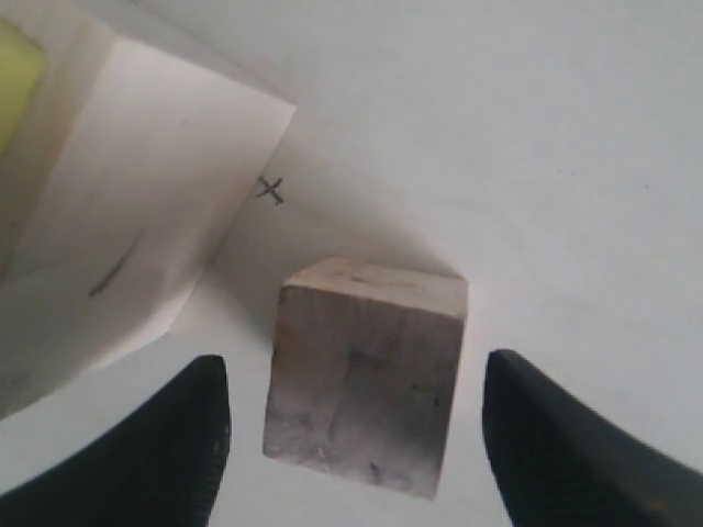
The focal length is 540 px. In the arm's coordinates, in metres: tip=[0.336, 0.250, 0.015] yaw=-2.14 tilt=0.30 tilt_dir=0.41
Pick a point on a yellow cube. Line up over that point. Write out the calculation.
Yellow cube: pixel (23, 60)
Where the gripper would land: (357, 395)
Offset right in the picture ~ -0.037 m
Offset up in the picture ~ 0.065 m
Picture right, in the arm's axes = (cos(yaw), sin(yaw)) = (cos(-2.14), sin(-2.14)) = (-0.539, -0.842)
Picture up, in the arm's axes = (-sin(yaw), cos(yaw)) = (0.842, -0.539)
Move = offset right * picture right + offset up * picture up = -0.037 * (-0.539, -0.842) + 0.065 * (0.842, -0.539) = (0.075, -0.004) m
Goal = tip + move = (0.336, 0.250) + (0.075, -0.004) = (0.411, 0.246) m
Distance to move = sqrt(0.075**2 + (-0.004)**2) = 0.075 m
Lined up to begin with (within 0.02 m)? 0.075 >= 0.02, so no
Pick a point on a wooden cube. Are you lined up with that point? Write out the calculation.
Wooden cube: pixel (367, 351)
Where the gripper would land: (357, 395)
Offset right in the picture ~ 0.003 m
Offset up in the picture ~ 0.012 m
Picture right, in the arm's axes = (cos(yaw), sin(yaw)) = (cos(-2.14), sin(-2.14)) = (-0.539, -0.842)
Picture up, in the arm's axes = (-sin(yaw), cos(yaw)) = (0.842, -0.539)
Move = offset right * picture right + offset up * picture up = 0.003 * (-0.539, -0.842) + 0.012 * (0.842, -0.539) = (0.008, -0.009) m
Goal = tip + move = (0.336, 0.250) + (0.008, -0.009) = (0.344, 0.241) m
Distance to move = sqrt(0.008**2 + (-0.009)**2) = 0.012 m
Lined up (within 0.02 m)? 0.012 < 0.02, so yes
